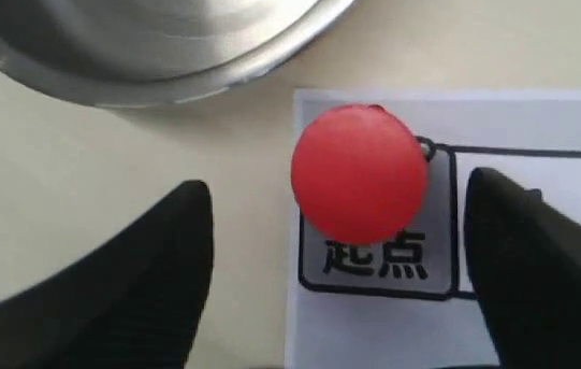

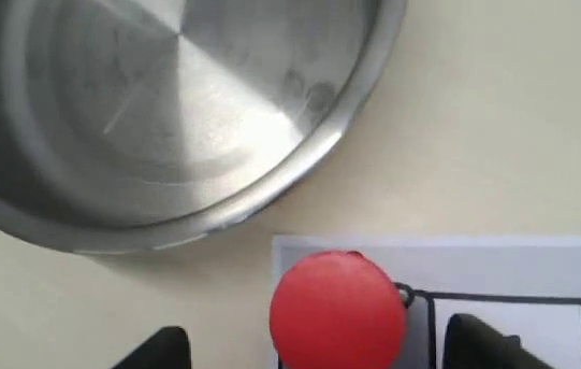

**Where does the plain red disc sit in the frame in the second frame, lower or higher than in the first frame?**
lower

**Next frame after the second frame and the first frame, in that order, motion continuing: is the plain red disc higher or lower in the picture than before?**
higher

